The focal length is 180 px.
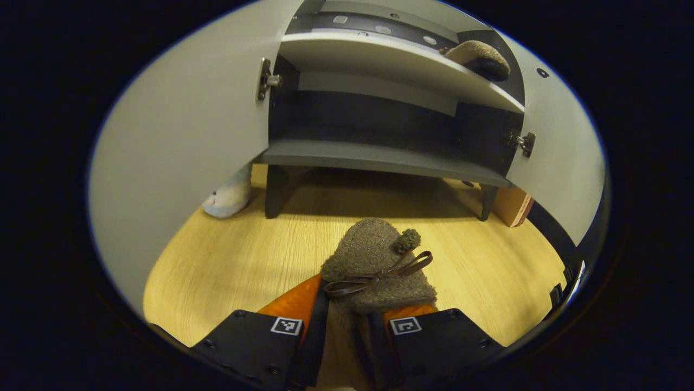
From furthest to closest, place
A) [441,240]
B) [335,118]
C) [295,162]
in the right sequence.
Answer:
[335,118] → [441,240] → [295,162]

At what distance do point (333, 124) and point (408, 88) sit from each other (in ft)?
0.71

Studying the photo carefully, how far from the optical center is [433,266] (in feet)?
0.68

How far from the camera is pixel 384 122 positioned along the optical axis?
38.2 centimetres

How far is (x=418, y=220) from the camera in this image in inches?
11.18

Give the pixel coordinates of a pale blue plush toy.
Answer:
(227, 198)

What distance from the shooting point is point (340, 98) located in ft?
1.10

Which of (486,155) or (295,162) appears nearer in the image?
(295,162)

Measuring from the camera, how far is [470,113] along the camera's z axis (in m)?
0.32

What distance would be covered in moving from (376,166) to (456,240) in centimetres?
21.7

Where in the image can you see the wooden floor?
(227,266)

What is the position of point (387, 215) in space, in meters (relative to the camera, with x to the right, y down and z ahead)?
(0.074, 0.036, 0.291)

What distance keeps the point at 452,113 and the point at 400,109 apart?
172 mm

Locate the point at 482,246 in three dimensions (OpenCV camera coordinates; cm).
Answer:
(26.9, 10.9, 24.7)

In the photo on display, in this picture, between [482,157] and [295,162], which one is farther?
[482,157]

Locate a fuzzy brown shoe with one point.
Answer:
(374, 266)

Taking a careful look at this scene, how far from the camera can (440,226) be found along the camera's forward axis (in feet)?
0.92

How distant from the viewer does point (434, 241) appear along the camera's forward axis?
24.6cm

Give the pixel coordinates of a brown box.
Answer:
[509,206]

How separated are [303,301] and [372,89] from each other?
1.433ft

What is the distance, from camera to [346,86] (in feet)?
1.04
